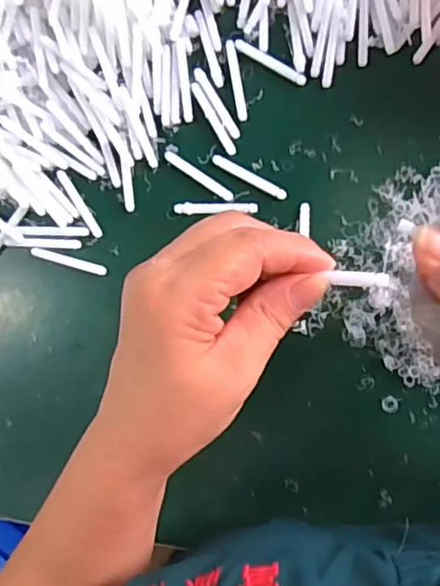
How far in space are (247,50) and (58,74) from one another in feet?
0.455

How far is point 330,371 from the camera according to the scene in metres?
0.385

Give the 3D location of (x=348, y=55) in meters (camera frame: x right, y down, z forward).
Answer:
(0.091, -0.164, 0.413)

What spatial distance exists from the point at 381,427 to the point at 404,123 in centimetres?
20.9

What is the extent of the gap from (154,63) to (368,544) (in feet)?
1.165

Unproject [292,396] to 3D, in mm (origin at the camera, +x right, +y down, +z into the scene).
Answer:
(51, 72, 387)

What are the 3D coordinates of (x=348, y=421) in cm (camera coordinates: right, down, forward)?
(8.7, 8.8, 37.7)

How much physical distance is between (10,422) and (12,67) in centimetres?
25.9

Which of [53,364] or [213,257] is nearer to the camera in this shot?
[213,257]

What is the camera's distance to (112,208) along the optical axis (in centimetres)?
43.6

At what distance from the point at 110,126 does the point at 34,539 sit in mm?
286

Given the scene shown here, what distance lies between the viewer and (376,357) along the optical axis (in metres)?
0.379

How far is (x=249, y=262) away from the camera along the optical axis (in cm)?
23.4

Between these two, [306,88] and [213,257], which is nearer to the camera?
[213,257]

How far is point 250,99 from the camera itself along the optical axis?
16.76 inches

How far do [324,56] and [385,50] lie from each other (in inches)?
1.65

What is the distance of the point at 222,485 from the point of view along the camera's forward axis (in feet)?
1.281

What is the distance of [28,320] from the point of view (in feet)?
1.425

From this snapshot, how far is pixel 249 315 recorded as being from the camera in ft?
0.821

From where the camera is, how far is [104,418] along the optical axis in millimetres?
260
